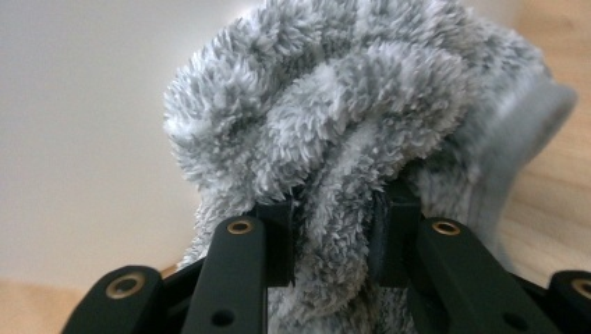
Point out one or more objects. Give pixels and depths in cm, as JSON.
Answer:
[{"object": "fluffy grey cloth", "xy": [349, 110], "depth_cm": 7.3}]

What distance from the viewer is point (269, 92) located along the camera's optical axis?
0.251 feet

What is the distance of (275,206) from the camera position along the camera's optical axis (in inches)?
3.04

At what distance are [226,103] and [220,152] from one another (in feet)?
0.042

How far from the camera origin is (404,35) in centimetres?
7.5

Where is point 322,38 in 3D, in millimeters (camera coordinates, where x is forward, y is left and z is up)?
(74, -7, 31)

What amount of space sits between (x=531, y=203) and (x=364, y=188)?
89 millimetres

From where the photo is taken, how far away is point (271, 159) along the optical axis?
76 millimetres

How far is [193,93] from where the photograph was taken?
7.6cm

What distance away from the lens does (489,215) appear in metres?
0.087

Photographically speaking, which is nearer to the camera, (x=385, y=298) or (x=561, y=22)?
(x=385, y=298)

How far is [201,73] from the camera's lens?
0.076m

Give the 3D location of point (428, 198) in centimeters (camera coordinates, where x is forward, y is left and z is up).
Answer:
(8.6, -3.8, -0.9)

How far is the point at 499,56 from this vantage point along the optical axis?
3.25 inches

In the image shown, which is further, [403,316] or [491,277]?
[403,316]

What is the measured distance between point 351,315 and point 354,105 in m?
0.062

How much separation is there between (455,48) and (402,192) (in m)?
0.041

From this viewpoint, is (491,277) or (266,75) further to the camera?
(266,75)
